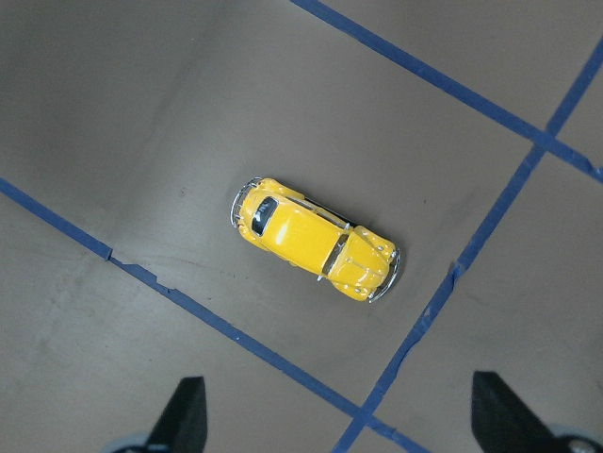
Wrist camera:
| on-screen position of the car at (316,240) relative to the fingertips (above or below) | above |
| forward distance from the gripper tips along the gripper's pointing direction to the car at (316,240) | 0.133m |
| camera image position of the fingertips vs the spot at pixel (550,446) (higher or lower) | higher |
